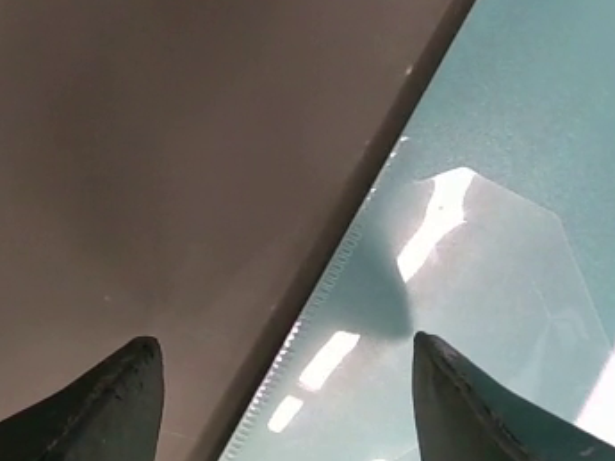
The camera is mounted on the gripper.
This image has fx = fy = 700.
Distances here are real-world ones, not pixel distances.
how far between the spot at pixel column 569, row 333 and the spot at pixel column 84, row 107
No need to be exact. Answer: about 5 inches
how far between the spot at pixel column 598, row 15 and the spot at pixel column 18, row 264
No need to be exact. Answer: about 5 inches
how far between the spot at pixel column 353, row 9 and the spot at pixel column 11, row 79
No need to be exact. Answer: about 3 inches
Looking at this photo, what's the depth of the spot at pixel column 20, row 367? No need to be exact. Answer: about 6 inches
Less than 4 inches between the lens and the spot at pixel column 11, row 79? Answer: no
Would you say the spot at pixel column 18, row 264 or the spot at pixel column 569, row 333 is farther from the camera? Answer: the spot at pixel column 569, row 333
